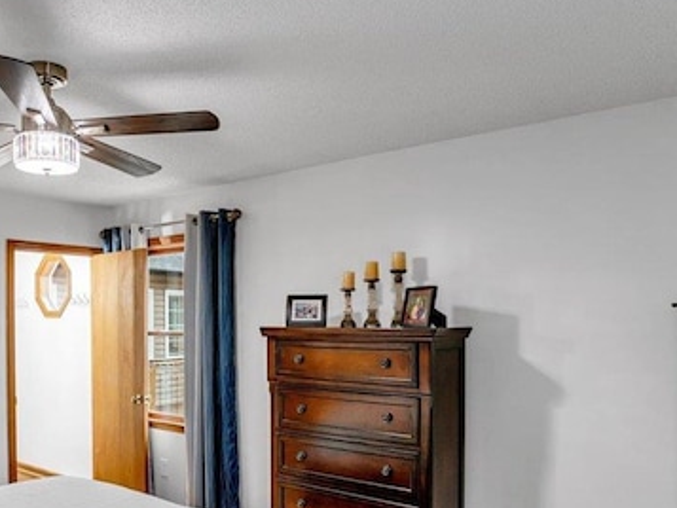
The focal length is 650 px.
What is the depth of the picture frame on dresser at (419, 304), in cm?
329.5
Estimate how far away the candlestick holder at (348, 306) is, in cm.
357.2
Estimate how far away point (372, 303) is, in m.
3.472
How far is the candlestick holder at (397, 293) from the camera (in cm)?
344.3
